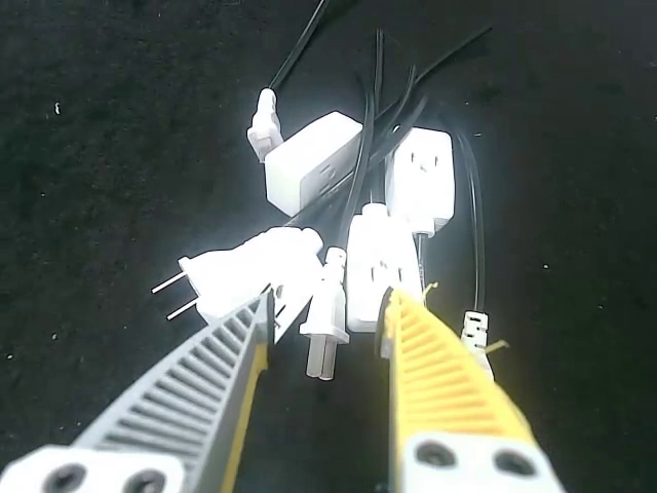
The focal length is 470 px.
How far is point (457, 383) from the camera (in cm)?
9.6
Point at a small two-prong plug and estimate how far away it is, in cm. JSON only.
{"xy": [323, 333], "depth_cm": 17.9}
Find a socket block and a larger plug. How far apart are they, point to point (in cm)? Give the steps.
Socket block: pixel (375, 262), depth ≈ 19.9 cm
Larger plug: pixel (240, 279), depth ≈ 18.9 cm
Difference in the image plane ≈ 5.6 cm
Depth difference = 19.9 - 18.9 = 1.0 cm
Total distance = sqrt(difference in the image plane^2 + depth difference^2) = sqrt(5.6^2 + 1.0^2) = 5.7 cm
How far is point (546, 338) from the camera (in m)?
0.22
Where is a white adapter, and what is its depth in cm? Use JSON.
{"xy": [313, 169], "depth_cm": 20.3}
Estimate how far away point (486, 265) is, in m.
0.23
